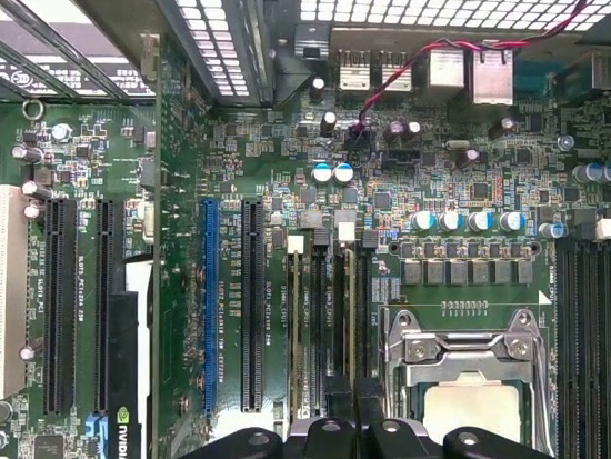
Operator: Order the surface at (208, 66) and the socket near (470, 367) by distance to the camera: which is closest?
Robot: The surface at (208, 66).
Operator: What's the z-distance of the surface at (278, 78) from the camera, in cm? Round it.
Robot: 20 cm.
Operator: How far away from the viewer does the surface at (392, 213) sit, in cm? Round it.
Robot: 20 cm.
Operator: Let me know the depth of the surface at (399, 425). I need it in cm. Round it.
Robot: 11 cm.
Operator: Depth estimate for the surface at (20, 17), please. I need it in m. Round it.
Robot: 0.12 m.
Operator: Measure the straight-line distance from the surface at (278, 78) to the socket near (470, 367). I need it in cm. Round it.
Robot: 15 cm.
